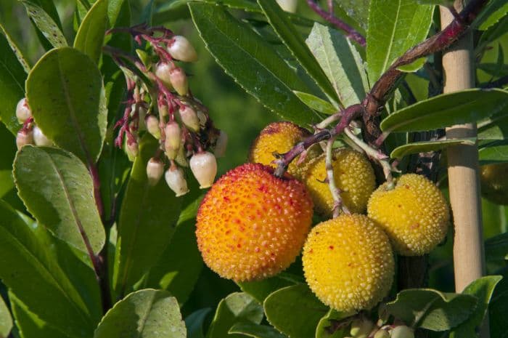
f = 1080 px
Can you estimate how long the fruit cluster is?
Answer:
48 millimeters
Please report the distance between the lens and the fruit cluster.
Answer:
207 millimeters
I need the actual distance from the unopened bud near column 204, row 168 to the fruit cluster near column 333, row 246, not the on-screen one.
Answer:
39 millimeters
